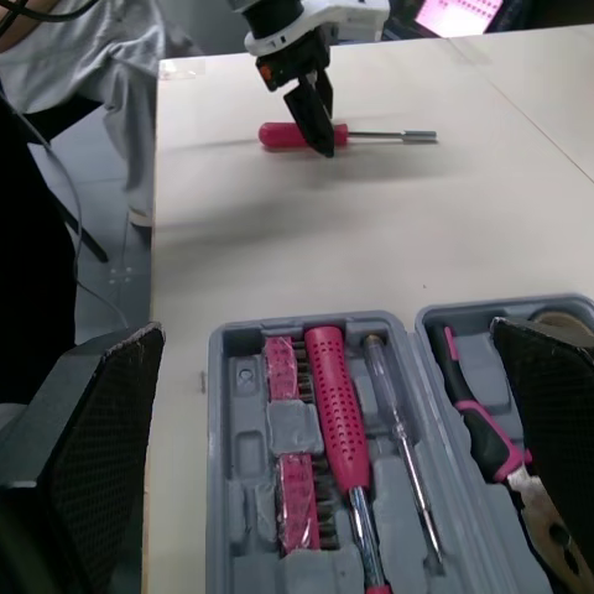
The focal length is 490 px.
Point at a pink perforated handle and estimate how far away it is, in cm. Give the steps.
Position in the image: (343, 438)
Endpoints: (318, 413), (358, 405)
Size in pixels = √((358 − 318)² + (413 − 405)²) = 41 px
Physical size ≈ 2.2 cm
Distance = focal length × physical size ÷ size in pixels = 490 × 2.2 ÷ 41 = 26.3 cm
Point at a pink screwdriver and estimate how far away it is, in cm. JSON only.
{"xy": [277, 135], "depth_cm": 46.1}
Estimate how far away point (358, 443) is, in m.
0.252
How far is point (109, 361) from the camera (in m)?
0.074
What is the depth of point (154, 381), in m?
0.097
